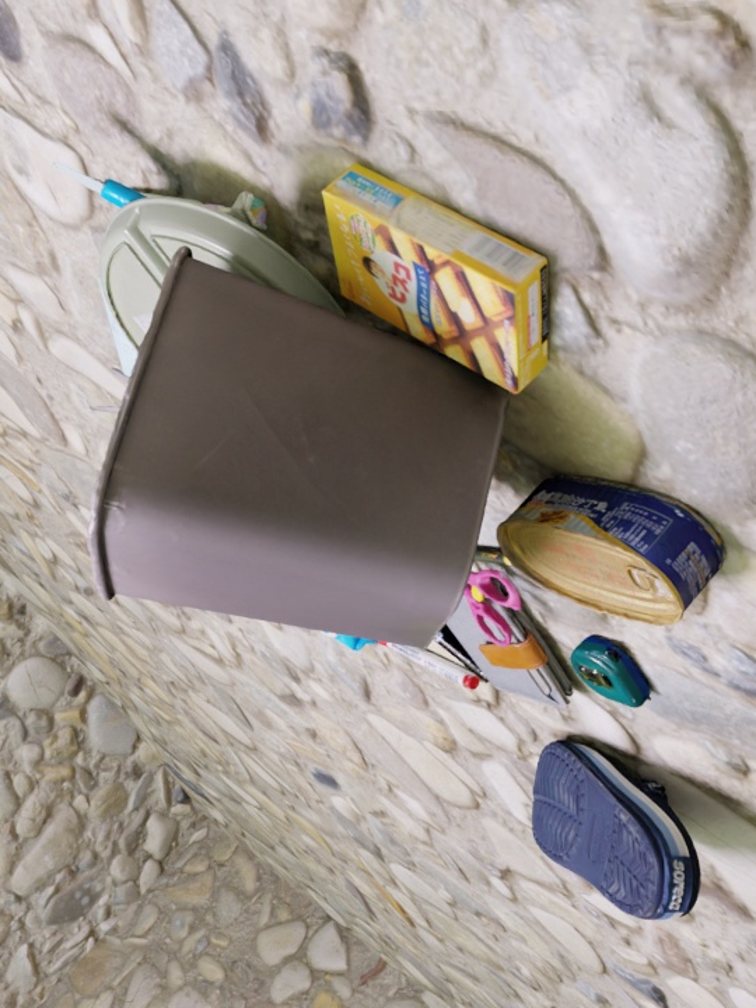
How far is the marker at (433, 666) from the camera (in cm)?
125.1
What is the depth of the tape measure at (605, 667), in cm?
95.5
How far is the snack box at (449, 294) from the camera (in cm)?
73.3
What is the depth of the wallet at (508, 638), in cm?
105.5
